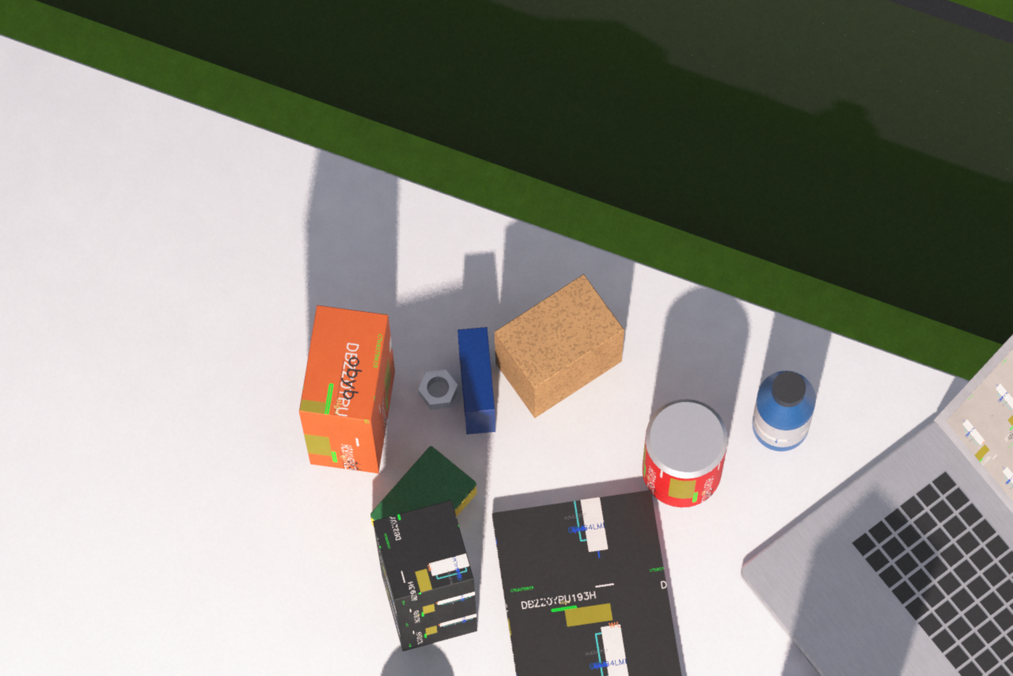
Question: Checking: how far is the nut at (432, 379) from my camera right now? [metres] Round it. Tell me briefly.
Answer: 3.3 meters.

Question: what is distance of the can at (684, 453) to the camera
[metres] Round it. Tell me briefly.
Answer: 3.2 meters or so.

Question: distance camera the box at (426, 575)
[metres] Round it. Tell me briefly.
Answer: Somewhere near 3.1 meters.

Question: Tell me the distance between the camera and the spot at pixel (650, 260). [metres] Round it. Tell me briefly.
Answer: Estimated at 4.1 meters.

